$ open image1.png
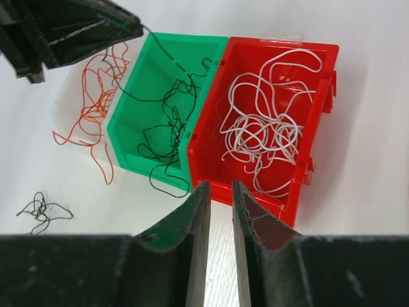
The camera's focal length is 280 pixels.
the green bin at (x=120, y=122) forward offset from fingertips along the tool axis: 7 inches
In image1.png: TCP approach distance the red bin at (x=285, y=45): 7 inches
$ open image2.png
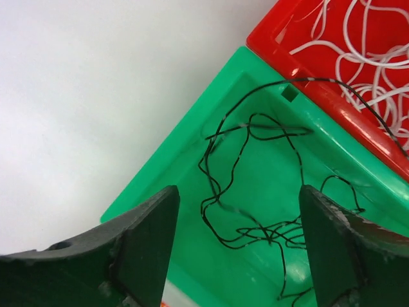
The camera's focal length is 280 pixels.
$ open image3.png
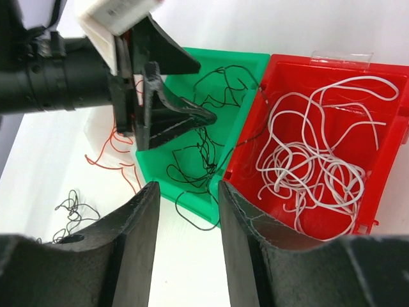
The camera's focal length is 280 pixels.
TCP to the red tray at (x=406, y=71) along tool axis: 4 inches
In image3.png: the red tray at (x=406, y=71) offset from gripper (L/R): Right 6 inches
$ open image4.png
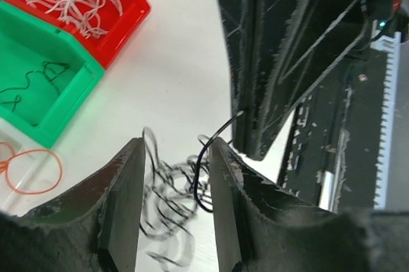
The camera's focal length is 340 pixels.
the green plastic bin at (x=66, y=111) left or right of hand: Left
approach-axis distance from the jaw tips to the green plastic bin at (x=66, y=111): 6 inches
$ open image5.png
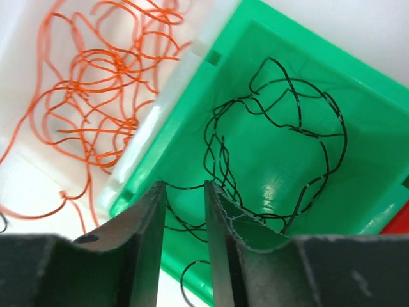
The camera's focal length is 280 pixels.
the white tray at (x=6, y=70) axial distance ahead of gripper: 6 inches
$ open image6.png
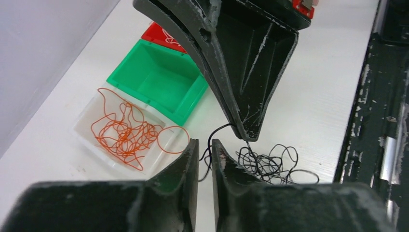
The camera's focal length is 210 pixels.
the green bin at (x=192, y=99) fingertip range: 10 inches
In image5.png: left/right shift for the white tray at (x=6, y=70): Left 7 inches
